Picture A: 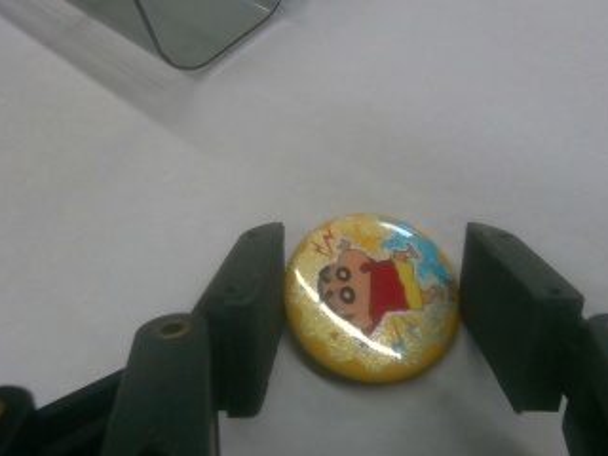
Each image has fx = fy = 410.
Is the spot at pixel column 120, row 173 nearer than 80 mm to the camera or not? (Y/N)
N
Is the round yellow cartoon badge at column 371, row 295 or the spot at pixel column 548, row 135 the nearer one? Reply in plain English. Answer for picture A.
Should be the round yellow cartoon badge at column 371, row 295.
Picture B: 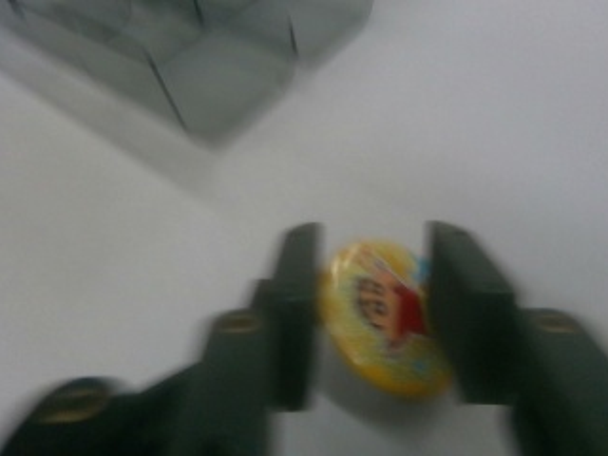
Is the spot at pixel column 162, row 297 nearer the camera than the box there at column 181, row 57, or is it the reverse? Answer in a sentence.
The spot at pixel column 162, row 297 sits closer.
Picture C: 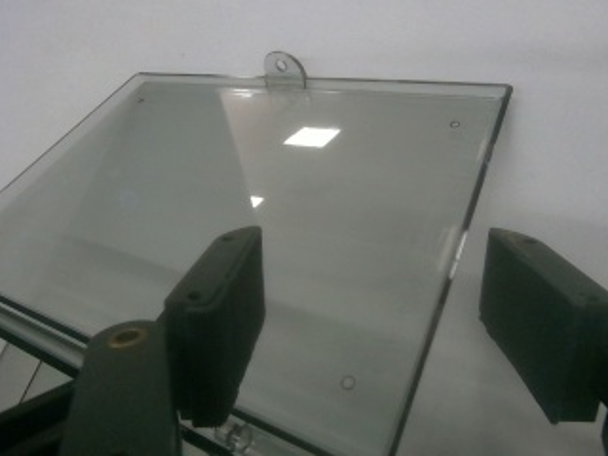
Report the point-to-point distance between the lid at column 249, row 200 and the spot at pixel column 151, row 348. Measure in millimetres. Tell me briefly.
About 104 mm, straight-line.
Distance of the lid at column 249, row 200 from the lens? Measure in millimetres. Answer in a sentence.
That's 165 mm.
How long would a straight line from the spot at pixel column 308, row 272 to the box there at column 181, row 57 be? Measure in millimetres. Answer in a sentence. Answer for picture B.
My estimate is 167 mm.
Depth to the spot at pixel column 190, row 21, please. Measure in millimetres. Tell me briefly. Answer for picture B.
About 225 mm.
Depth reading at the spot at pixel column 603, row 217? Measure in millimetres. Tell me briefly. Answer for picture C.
Looks like 111 mm.
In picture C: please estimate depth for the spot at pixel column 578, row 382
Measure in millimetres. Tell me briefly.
65 mm from the camera.
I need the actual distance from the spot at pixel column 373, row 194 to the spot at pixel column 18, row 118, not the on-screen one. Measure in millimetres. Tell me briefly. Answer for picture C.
235 mm or so.
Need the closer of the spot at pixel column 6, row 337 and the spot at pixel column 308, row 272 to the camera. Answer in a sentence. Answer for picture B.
The spot at pixel column 308, row 272 is nearer.
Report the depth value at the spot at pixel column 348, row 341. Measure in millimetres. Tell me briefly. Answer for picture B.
Estimated at 88 mm.
